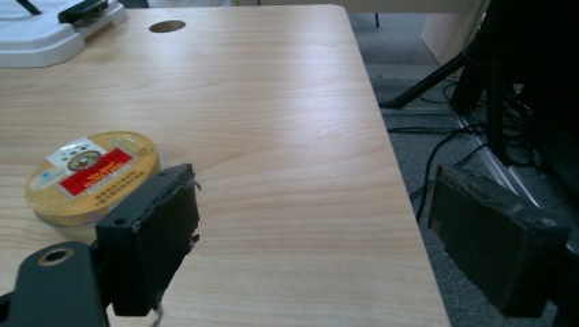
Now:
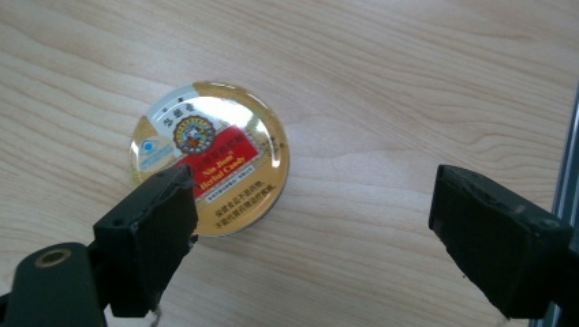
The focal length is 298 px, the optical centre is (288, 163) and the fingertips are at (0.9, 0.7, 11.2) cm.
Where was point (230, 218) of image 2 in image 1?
[107, 198]
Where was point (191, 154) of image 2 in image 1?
[80, 170]
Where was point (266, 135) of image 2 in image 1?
[140, 147]
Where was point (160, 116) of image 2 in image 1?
[59, 157]
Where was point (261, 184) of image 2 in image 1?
[135, 172]
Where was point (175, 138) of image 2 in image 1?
[69, 165]
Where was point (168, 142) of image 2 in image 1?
[63, 168]
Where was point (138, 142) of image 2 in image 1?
[37, 175]
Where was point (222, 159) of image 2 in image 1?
[104, 167]
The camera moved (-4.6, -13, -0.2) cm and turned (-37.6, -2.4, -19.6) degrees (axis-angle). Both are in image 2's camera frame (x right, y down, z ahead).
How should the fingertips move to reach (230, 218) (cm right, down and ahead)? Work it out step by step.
Same point in image 1: (107, 198)
Lens distortion: small
Corrected for the turn = (107, 198) rotated by (37.6, 2.4, 19.6) degrees = (120, -91)
Parallax in y = -91 - 218 = -309 px
Pixels from centre = -91 - 163 = -254 px
Depth = (focal length × move down - pixels from centre × move ahead) / parallax = (298 × (-13) - (-254) × (-0.2)) / (-309) = (-3874 - 50.8) / (-309) = -3924.8 / (-309) = 12.7 cm
Right of the camera = (x - centre x) × depth / focal length = (230 - 288) × 12.7 / 298 = -2.5 cm
Down from the camera = (y - centre y) × depth / focal length = (218 - 163) × 12.7 / 298 = 2.3 cm
From the fingertips = (right, down, depth) - fingertips = (-2.5, 2.3, 12.7) - (0.9, 0.7, 11.2) = (-3.4, 1.6, 1.5) cm
Between the fingers? no
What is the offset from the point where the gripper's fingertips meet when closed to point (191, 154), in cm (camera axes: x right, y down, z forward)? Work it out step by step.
Same point in image 1: (80, 170)
Lens distortion: small
Corrected for the turn = (80, 170) rotated by (37.6, 2.4, 19.6) degrees = (84, -151)
Parallax in y = -151 - 154 = -305 px
Pixels from centre = -151 - 163 = -314 px
Depth = (focal length × move down - pixels from centre × move ahead) / parallax = (298 × (-13) - (-314) × (-0.2)) / (-305) = (-3874 - 62.8) / (-305) = -3936.8 / (-305) = 12.9 cm
Right of the camera = (x - centre x) × depth / focal length = (191 - 288) × 12.9 / 298 = -4.2 cm
Down from the camera = (y - centre y) × depth / focal length = (154 - 163) × 12.9 / 298 = -0.4 cm
From the fingertips = (right, down, depth) - fingertips = (-4.2, -0.4, 12.9) - (0.9, 0.7, 11.2) = (-5.1, -1.1, 1.7) cm
Between the fingers? no
